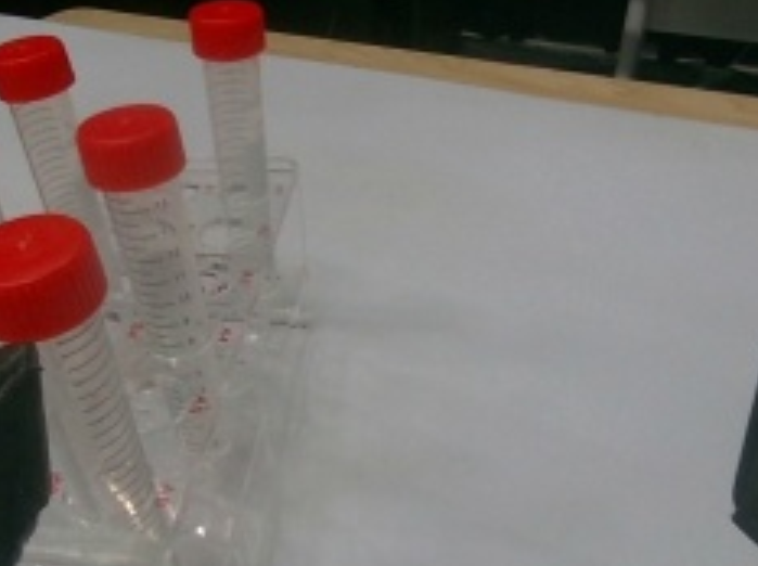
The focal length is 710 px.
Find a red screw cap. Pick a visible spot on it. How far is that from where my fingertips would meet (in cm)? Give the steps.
Where the fingertips would meet: at (373, 369), depth: about 11.2 cm
Red screw cap: at (27, 60), depth: about 17.9 cm
Ahead = object depth - fingertip depth = 17.9 - 11.2 = 6.7 cm
Right of the fingertips: about -8.2 cm
Down from the fingertips: about -7.5 cm
Total distance = sqrt(ahead^2 + right^2 + down^2) = sqrt(6.7^2 + (-8.2)^2 + (-7.5)^2) = 13.0 cm
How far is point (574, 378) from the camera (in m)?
0.253
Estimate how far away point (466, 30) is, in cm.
218.8
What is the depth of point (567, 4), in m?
2.070
